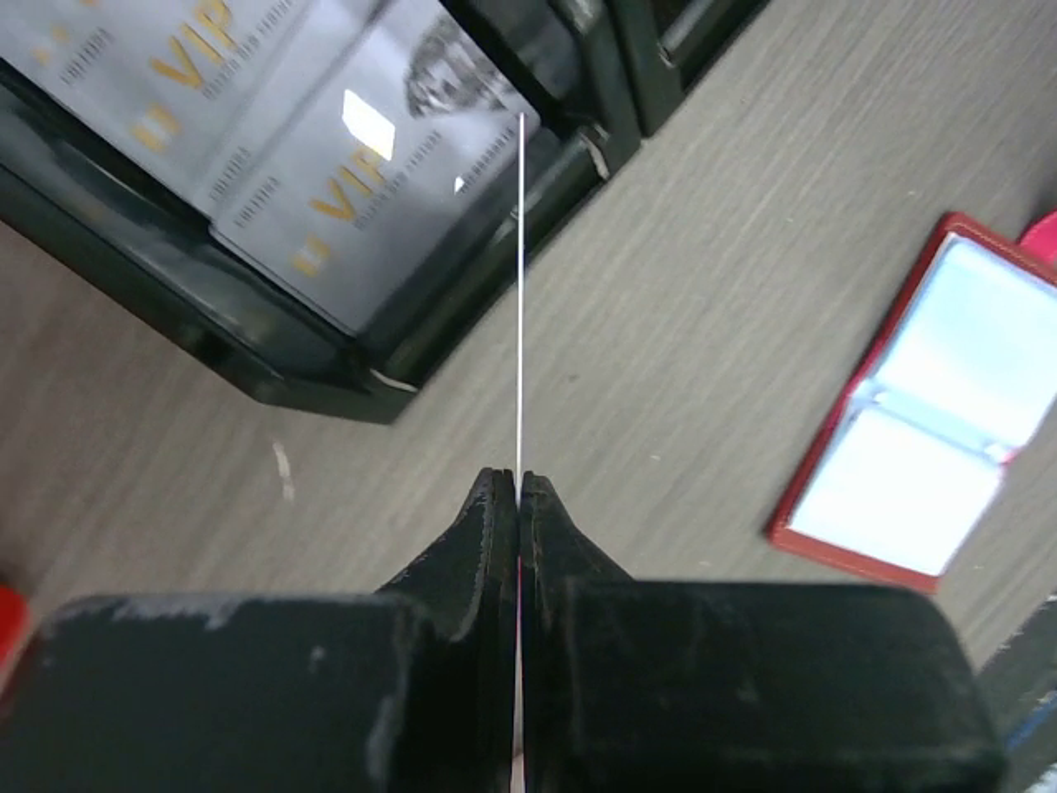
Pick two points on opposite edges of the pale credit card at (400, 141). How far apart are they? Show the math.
Real size ≈ 9.1 cm
Edges: (283, 283), (478, 49)
Apparent size = √((478 − 283)² + (283 − 49)²) = 305 px
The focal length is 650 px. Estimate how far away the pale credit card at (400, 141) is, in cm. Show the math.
Distance from the camera = focal length × real size / apparent size = 650 × 9.1 / 305 = 19.4 cm
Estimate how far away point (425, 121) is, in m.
0.192
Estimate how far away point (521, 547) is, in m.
0.094
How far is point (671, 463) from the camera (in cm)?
27.4
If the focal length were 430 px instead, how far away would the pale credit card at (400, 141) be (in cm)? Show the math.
Distance from the camera = focal length × real size / apparent size = 430 × 9.1 / 305 = 12.8 cm
